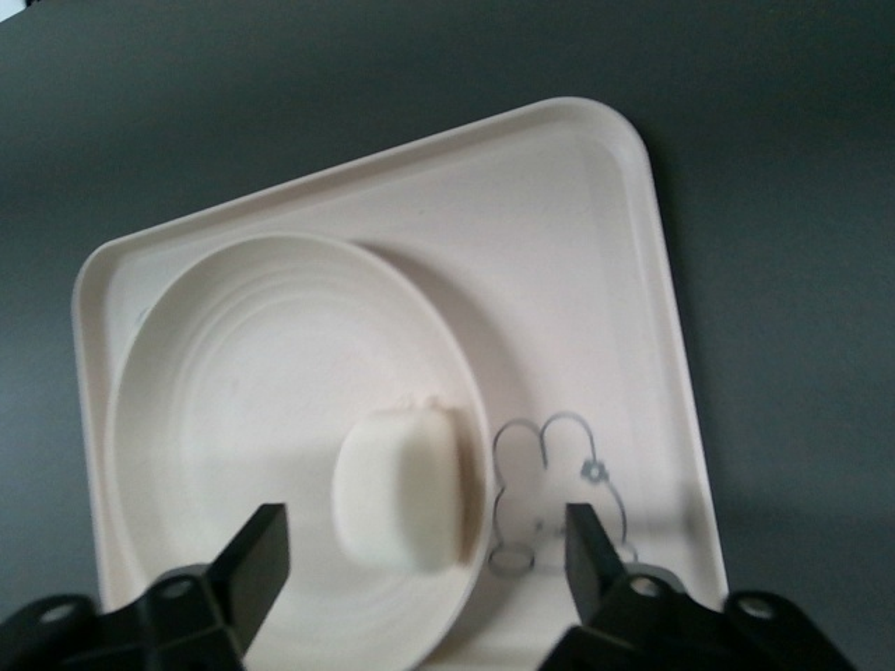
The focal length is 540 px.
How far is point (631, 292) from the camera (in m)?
0.204
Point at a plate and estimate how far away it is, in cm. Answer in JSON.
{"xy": [239, 404], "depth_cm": 26.5}
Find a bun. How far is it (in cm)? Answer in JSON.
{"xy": [399, 488], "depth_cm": 22.7}
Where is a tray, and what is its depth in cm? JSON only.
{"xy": [586, 224], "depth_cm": 21.1}
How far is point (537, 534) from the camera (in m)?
0.214
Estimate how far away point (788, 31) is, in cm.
19.3
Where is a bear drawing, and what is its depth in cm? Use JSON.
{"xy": [554, 482], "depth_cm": 21.3}
